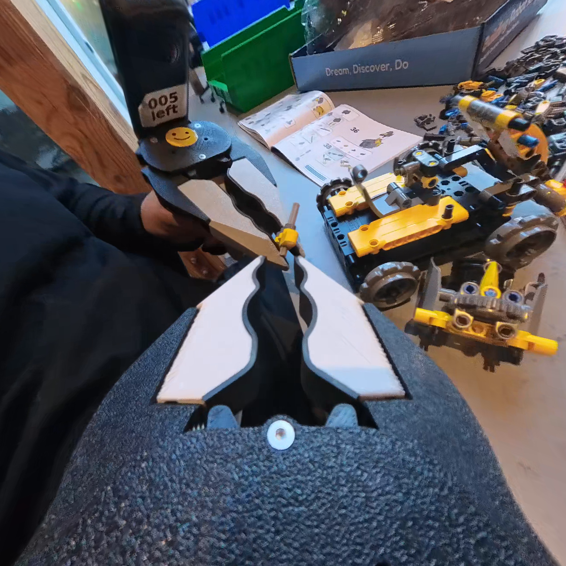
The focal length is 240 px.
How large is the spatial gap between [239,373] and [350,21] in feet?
1.84

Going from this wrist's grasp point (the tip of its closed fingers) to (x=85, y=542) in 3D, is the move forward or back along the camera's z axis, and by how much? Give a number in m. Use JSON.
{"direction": "back", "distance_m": 0.115}

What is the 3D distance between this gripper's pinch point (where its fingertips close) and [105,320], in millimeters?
142

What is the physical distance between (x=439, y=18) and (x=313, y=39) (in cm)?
21.1

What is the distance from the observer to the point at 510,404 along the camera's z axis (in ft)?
0.40

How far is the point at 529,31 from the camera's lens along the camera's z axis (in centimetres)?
33.7

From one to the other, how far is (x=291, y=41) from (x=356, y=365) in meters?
0.66

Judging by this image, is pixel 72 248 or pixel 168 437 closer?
pixel 168 437

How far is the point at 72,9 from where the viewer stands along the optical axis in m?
3.48

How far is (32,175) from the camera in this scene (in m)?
0.25

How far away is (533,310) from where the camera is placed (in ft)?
0.39

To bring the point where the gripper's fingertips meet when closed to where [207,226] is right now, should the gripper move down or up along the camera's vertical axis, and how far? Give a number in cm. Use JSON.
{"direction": "up", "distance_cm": 2.7}

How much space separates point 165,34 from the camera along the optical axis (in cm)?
14.1

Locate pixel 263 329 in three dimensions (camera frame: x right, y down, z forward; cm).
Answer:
(-1.7, 3.9, 20.0)

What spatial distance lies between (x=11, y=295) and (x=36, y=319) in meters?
0.02

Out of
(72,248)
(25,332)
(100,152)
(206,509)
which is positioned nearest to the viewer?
(206,509)

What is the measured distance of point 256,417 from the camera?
16.4 centimetres

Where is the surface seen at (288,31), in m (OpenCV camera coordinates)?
(0.010, -0.500, 0.472)

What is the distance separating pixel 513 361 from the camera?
126 millimetres

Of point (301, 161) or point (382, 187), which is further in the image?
point (301, 161)

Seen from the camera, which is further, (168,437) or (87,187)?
(87,187)

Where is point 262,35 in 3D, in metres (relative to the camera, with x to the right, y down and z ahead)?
(-0.039, -0.477, 0.457)

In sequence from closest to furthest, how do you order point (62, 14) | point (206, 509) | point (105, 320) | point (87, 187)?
point (206, 509) < point (105, 320) < point (87, 187) < point (62, 14)

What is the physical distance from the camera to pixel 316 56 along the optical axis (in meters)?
0.41

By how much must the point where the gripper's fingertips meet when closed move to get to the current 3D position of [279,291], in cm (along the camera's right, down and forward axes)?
(-0.3, 2.2, 6.3)

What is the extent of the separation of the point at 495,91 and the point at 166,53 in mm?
352

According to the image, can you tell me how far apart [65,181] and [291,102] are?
0.37 metres
